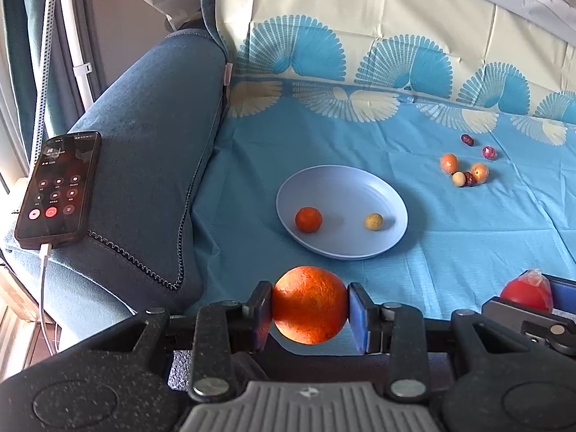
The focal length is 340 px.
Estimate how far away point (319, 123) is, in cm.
70.8
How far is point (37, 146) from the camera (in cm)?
56.0
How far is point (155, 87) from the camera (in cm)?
45.8
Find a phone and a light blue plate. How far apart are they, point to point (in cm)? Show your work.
Phone: pixel (55, 207), depth ≈ 24.2 cm
Light blue plate: pixel (344, 193), depth ≈ 54.1 cm
Offset in the image plane ≈ 29.1 cm
Depth offset = 54.1 - 24.2 = 29.9 cm
Distance = √(offset in the image plane² + depth offset²) = √(29.1² + 29.9²) = 41.7 cm
